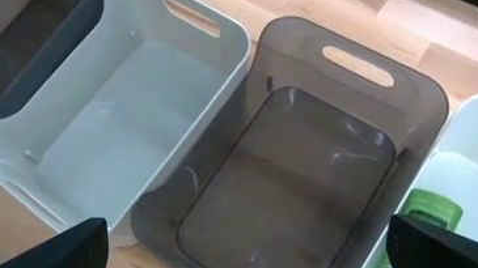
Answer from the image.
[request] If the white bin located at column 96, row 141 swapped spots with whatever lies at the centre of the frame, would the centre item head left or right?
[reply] Left
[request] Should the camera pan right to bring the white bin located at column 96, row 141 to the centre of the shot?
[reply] No
